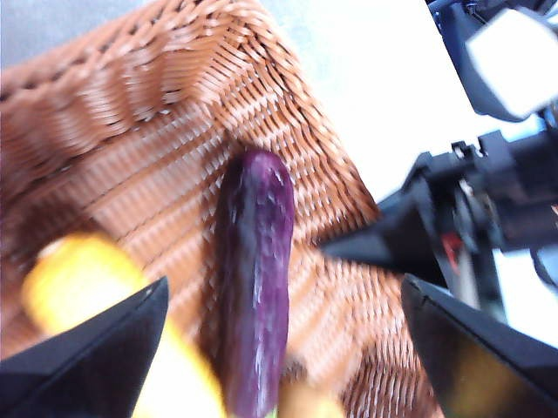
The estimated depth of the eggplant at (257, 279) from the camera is 221 mm.
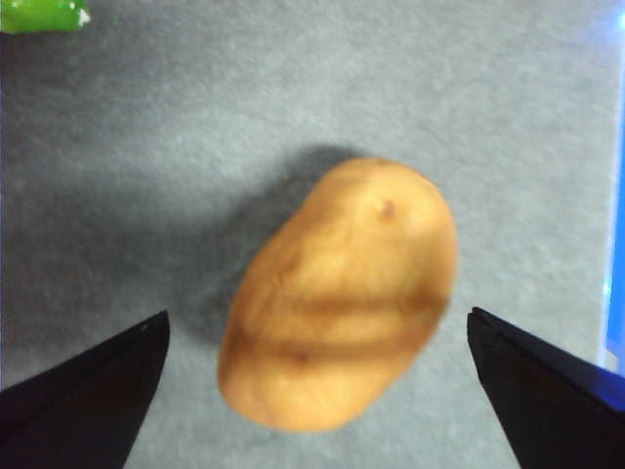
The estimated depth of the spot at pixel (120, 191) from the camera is 168 mm.
